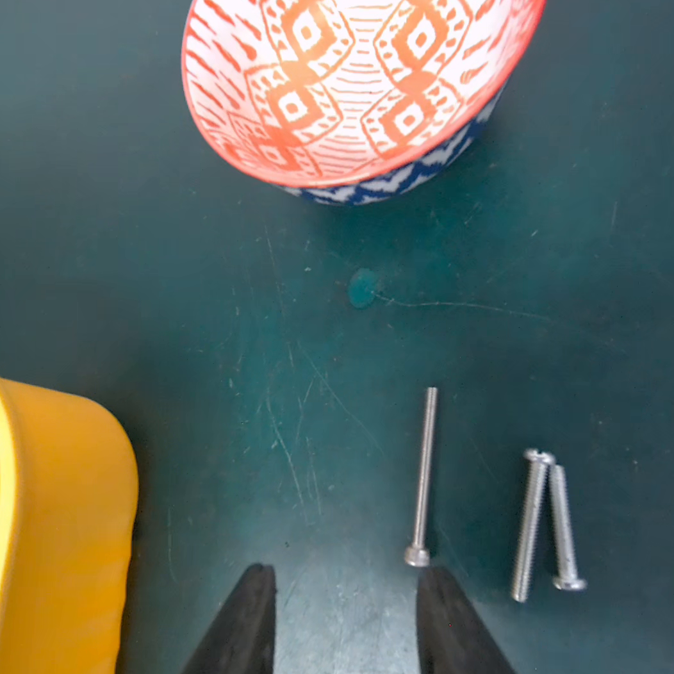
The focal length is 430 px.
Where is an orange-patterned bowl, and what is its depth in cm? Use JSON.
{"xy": [346, 74], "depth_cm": 18.4}
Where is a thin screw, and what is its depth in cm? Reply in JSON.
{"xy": [414, 555], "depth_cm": 14.7}
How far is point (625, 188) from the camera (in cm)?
15.3
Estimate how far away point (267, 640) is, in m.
0.089
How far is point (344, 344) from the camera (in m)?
0.173
